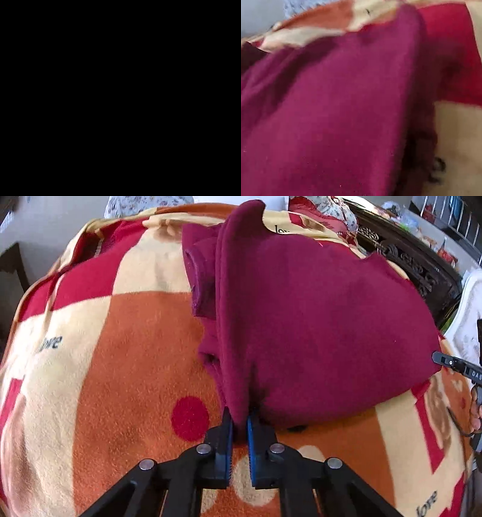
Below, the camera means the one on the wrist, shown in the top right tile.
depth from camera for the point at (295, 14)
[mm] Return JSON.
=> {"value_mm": 968}
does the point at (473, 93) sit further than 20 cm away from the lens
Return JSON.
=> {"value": false}
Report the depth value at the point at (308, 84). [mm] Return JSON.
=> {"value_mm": 222}
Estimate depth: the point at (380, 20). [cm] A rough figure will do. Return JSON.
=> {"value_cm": 42}
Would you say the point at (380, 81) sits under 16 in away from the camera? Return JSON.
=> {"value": true}
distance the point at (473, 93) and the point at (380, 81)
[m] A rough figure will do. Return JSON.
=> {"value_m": 0.08}
